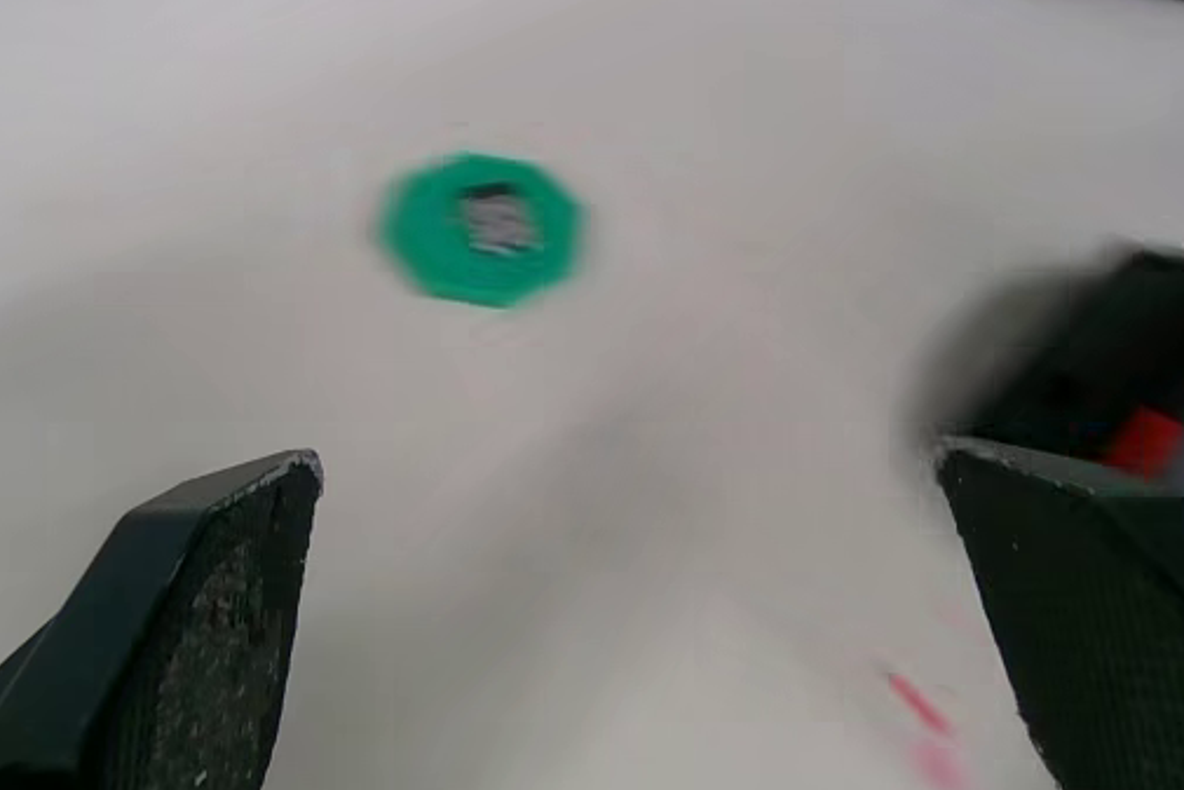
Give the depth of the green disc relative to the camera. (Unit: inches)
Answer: From the lens, the green disc is about 9.2in away.
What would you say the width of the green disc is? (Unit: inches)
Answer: A grasp on the green disc requires a jaw opening of about 2.0in.
